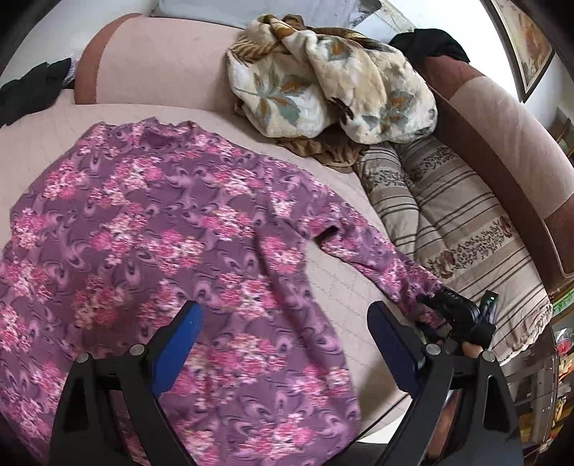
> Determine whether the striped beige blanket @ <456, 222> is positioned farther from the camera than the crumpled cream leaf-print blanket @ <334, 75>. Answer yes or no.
Yes
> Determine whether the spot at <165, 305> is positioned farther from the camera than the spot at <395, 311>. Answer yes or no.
No
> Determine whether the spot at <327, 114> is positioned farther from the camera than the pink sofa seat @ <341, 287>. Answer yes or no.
Yes
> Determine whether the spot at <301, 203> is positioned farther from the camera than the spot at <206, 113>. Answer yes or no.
No
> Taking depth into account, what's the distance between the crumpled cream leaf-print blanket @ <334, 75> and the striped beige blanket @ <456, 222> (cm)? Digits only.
40
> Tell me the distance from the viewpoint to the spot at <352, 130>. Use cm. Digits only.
38
